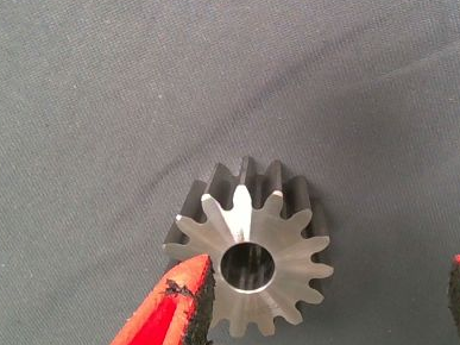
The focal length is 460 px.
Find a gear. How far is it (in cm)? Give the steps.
Pixel: (251, 220)
Edges: (211, 180), (301, 316)
Size in pixels = √((301 - 211)² + (316 - 180)²) = 163 px
Real size ≈ 4.9 cm
Depth = focal length × real size / size in pixels = 460 × 4.9 / 163 = 13.8 cm
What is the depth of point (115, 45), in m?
0.141
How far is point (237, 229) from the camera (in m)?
0.129
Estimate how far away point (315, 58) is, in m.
0.144
